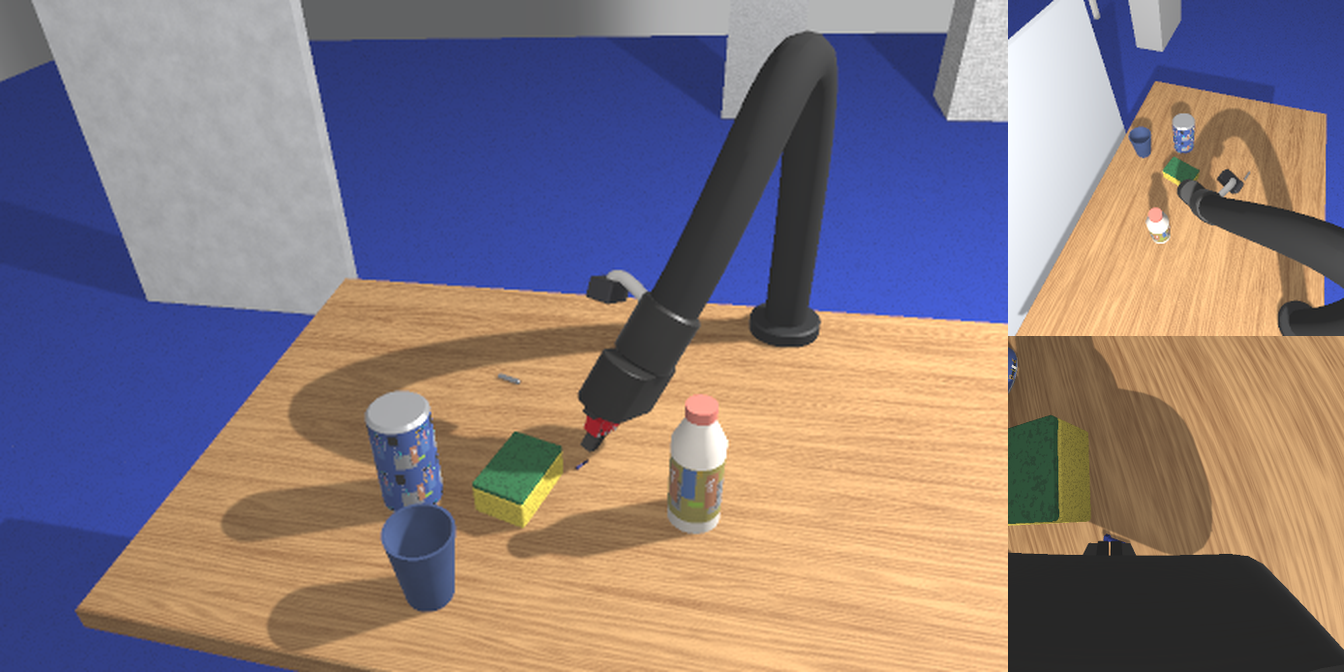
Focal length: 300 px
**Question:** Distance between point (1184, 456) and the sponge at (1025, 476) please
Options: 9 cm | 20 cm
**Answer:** 9 cm

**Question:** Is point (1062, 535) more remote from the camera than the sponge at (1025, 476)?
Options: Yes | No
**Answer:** Yes

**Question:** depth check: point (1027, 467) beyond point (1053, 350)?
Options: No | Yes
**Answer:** No

